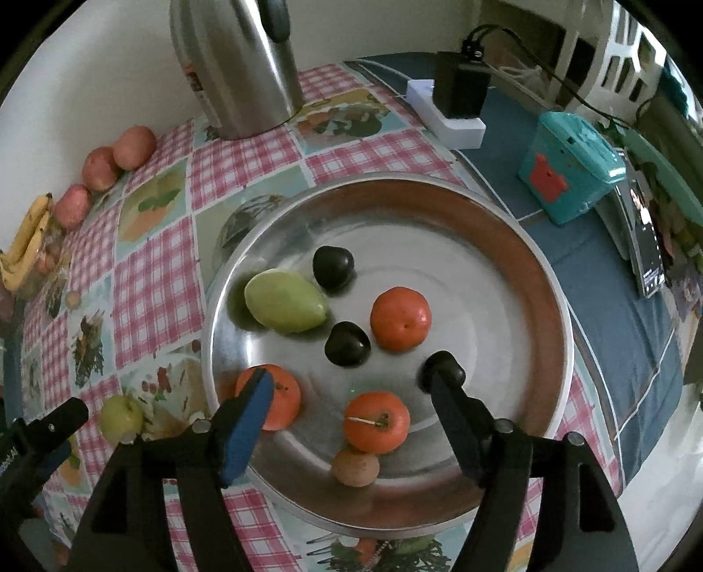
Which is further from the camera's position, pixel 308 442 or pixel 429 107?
pixel 429 107

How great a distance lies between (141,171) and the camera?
0.276 metres

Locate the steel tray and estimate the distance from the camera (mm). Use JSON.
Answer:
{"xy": [545, 308], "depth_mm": 147}

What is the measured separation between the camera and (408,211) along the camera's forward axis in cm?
19.1

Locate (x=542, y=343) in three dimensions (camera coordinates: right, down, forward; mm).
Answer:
(129, 27, 146)

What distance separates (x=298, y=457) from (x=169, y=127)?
500 mm

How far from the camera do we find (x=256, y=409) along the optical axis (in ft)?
0.294

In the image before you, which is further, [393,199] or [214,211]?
[214,211]

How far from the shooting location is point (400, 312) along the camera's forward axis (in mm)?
148

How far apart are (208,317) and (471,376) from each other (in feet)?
0.579

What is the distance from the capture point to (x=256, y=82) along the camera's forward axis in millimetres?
205

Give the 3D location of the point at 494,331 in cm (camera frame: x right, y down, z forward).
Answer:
(10.1, 2.0, 16.9)

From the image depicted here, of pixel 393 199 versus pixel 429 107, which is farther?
pixel 429 107

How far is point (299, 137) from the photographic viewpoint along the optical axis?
0.819 feet

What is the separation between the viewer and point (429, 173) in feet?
0.718

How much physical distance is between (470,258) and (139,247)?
324 mm

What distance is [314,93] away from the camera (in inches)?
11.30

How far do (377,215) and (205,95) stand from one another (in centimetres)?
24.4
